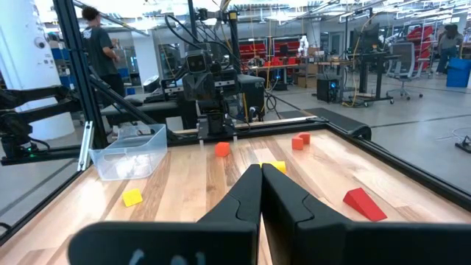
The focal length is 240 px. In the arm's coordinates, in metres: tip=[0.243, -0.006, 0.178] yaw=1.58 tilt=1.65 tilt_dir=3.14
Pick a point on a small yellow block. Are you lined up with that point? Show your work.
Small yellow block: at (131, 195)
Spot straight below the gripper: below the image
Gap right in the image: about -0.237 m
Gap up in the image: about 0.315 m
Image right, in the arm's axes = (cos(yaw), sin(yaw)) = (cos(1.58), sin(1.58)) = (-0.009, 1.000)
Image up, in the arm's axes = (-sin(yaw), cos(yaw)) = (-1.000, -0.009)
Move = gap right * image right + gap up * image up = -0.237 * (-0.009, 1.000) + 0.315 * (-1.000, -0.009) = (-0.313, -0.240) m
Target = tip + move = (0.243, -0.006) + (-0.313, -0.240) = (-0.070, -0.246) m
Length of the move = sqrt((-0.313)^2 + (-0.240)^2) = 0.394 m
Lined up (within 0.02 m)? 0.394 >= 0.02, so no
